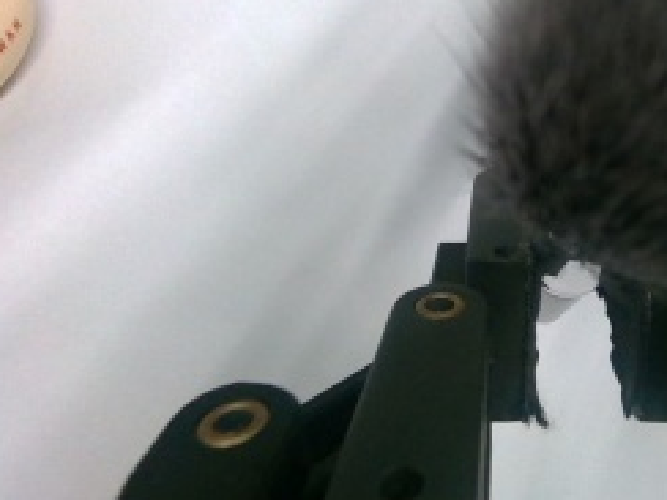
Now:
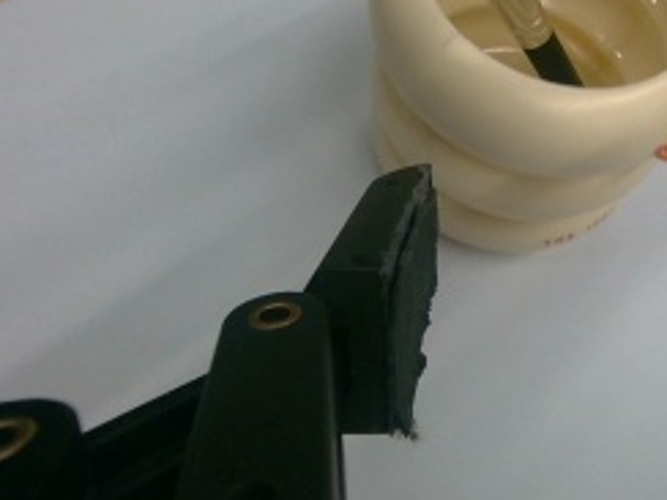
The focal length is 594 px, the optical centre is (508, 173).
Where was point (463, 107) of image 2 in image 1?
out of view
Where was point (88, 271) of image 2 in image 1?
out of view
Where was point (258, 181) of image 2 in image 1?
out of view
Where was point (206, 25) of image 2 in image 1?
out of view
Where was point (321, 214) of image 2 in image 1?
out of view
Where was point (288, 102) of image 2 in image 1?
out of view
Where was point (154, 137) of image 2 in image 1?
out of view
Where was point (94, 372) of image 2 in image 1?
out of view
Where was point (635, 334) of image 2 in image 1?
[70, 209]
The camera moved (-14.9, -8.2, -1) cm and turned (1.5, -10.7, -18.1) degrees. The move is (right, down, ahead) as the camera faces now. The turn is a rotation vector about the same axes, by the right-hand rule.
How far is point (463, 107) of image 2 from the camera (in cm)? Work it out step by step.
Same point in image 1: out of view, so can't triangulate
Depth by eye ≈ 14.3 cm
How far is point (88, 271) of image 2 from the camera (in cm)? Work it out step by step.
Same point in image 1: out of view, so can't triangulate
Depth by eye ≈ 19.4 cm
